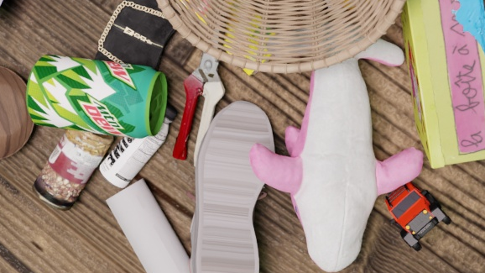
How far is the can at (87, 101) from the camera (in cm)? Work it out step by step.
Edge pixels: (25, 90), (166, 107)
Physical size ≈ 16.2 cm
Size in the image = √((166 − 25)² + (107 − 90)²) = 142 px
Focal length ≈ 770 px
Distance = focal length × physical size / size in the image = 770 × 16.2 / 142 = 87.8 cm
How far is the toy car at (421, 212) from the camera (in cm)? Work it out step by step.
Edge pixels: (384, 197), (420, 248)
Physical size ≈ 6.8 cm
Size in the image = √((420 − 384)² + (248 − 197)²) = 62 px
Distance = focal length × physical size / size in the image = 770 × 6.8 / 62 = 84.5 cm
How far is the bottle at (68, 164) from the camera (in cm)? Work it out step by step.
Edge pixels: (91, 133), (47, 204)
Physical size ≈ 10.2 cm
Size in the image = √((91 − 47)² + (204 − 133)²) = 84 px
Distance = focal length × physical size / size in the image = 770 × 10.2 / 84 = 93.5 cm
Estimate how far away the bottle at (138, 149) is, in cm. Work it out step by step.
Edge pixels: (172, 105), (108, 182)
Physical size ≈ 11.9 cm
Size in the image = √((172 − 108)² + (182 − 105)²) = 100 px
Distance = focal length × physical size / size in the image = 770 × 11.9 / 100 = 91.6 cm
